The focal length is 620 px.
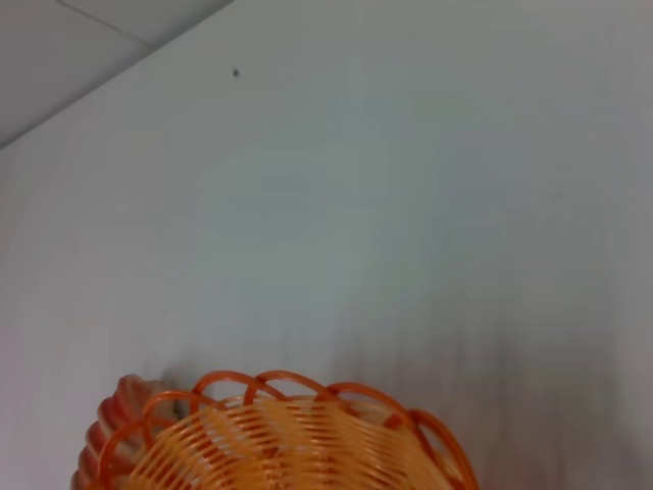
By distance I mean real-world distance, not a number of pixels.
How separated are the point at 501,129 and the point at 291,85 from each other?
0.151 metres

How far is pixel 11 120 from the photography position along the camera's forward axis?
661 millimetres

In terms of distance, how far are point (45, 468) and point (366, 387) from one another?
1.108ft

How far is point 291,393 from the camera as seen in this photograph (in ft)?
1.005

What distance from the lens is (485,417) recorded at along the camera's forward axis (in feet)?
0.769

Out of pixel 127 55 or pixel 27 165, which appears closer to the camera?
pixel 127 55

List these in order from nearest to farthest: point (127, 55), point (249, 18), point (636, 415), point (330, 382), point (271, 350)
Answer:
point (636, 415) < point (330, 382) < point (271, 350) < point (249, 18) < point (127, 55)

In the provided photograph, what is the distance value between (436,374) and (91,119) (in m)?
0.438

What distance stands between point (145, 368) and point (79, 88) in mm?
306

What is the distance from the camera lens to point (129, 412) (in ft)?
1.129

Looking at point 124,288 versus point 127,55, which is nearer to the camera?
point 124,288

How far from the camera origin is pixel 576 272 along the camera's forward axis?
22.2 cm

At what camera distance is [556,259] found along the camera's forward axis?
0.228 m

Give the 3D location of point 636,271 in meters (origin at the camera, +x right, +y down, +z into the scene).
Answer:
(0.101, 0.008, 0.208)

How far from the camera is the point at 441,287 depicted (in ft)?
0.855

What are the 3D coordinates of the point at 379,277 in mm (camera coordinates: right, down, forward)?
(21, 14, 286)

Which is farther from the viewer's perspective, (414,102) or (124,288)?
(124,288)

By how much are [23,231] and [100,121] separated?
158mm

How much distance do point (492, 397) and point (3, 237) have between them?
59.5 centimetres

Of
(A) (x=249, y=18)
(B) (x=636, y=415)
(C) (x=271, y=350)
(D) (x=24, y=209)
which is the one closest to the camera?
(B) (x=636, y=415)

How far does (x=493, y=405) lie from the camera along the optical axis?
233 millimetres

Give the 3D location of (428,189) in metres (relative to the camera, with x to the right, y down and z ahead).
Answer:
(0.042, -0.026, 0.277)

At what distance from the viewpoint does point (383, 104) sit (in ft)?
1.012
